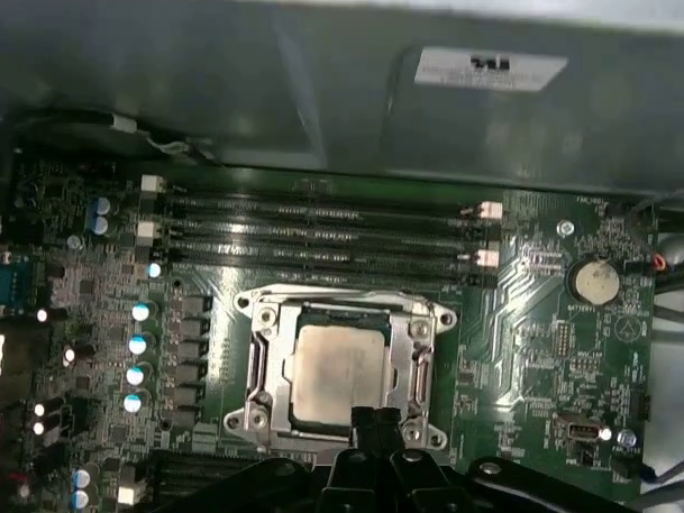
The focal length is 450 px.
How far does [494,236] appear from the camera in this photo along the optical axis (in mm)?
189

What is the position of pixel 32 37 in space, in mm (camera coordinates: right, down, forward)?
(-73, -52, 105)

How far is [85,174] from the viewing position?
0.688 feet

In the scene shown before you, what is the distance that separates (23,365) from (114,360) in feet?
0.117

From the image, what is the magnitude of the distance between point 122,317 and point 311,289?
0.293 feet

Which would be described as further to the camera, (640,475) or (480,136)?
(640,475)

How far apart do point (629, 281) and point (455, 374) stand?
0.302 feet

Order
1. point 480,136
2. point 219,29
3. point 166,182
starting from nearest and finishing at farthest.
point 219,29 < point 480,136 < point 166,182

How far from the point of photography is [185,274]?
208 mm

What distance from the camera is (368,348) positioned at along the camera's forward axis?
0.197 metres

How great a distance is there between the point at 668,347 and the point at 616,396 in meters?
0.043

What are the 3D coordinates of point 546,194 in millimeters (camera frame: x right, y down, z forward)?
(95, -29, 205)

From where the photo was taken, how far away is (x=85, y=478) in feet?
0.650

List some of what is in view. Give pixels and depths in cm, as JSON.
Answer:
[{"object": "thin dark-silver cpu cover", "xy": [420, 369], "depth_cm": 19.8}, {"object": "round silver coin battery", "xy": [595, 281], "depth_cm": 19.8}, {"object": "flat metal cpu", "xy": [339, 372], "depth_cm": 19.7}, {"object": "green motherboard", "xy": [540, 319], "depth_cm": 20.4}]

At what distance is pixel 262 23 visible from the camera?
3.43 inches

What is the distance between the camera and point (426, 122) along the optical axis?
0.134 meters

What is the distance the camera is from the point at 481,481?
10.5 cm
